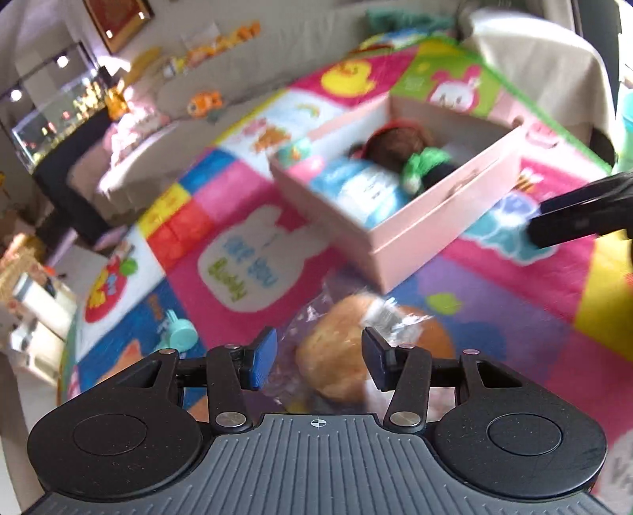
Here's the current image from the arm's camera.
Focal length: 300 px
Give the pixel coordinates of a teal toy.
<177, 332>
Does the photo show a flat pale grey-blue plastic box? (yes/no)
no
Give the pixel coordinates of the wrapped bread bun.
<336, 353>
